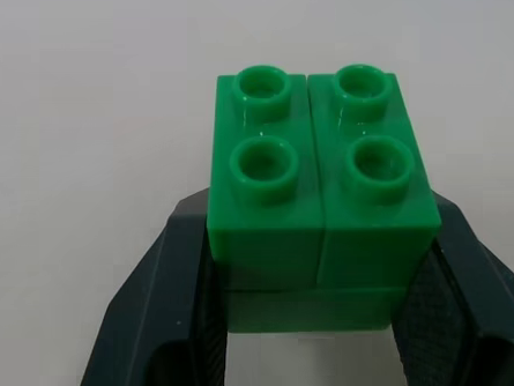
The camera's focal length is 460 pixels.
Query: Compared to 7 centimeters, is the green cube wider? Return a boolean.
Result: False
Query: what depth is the green cube at
A rough figure will do.
Result: 7 centimeters
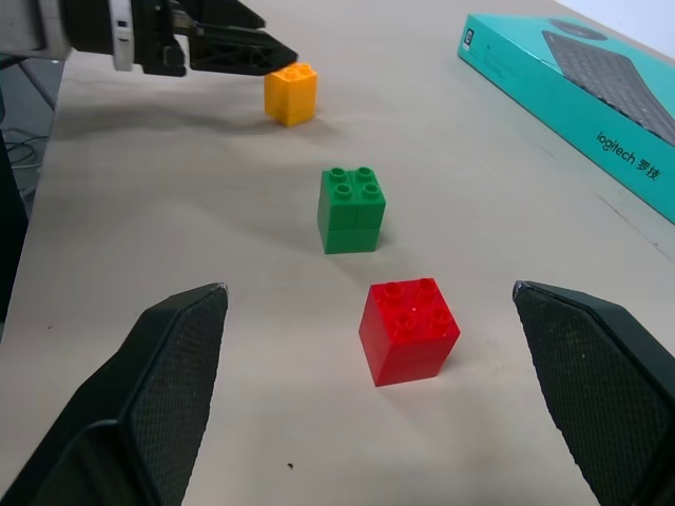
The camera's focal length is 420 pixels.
Query: Compared to 2 centimeters, is the yellow-orange cube near (291, 94) wider? Return a boolean.
Result: True
Query: what depth is the yellow-orange cube near (291, 94) at
A rough figure will do.
Result: 31 centimeters
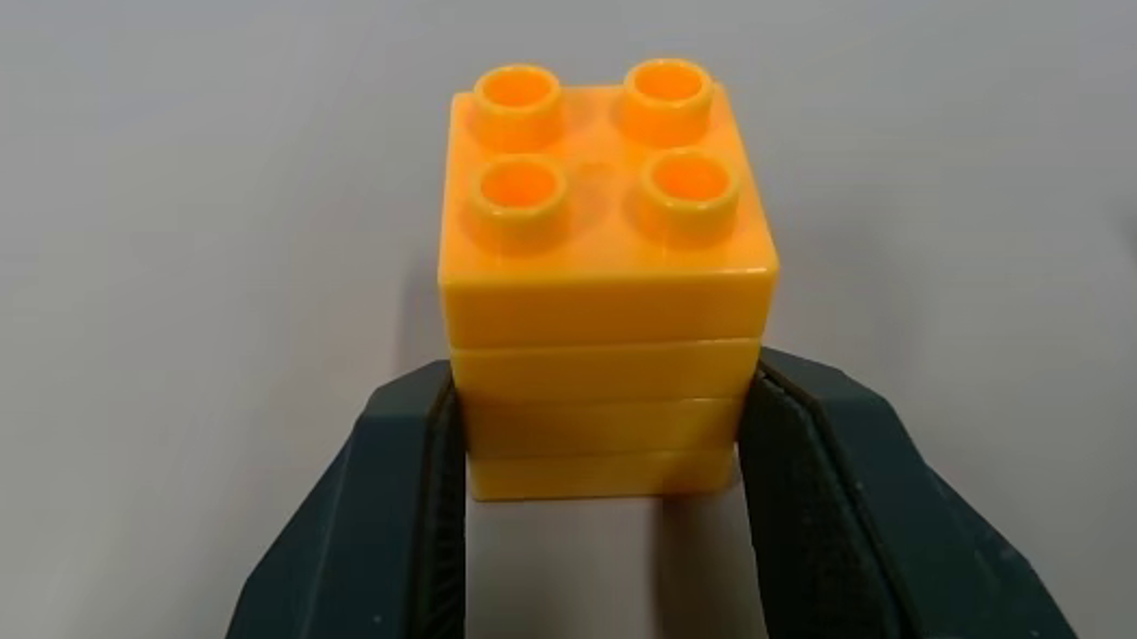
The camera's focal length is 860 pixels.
Query: what depth is the yellow-orange cube at
A rough figure will do.
Result: 8 centimeters
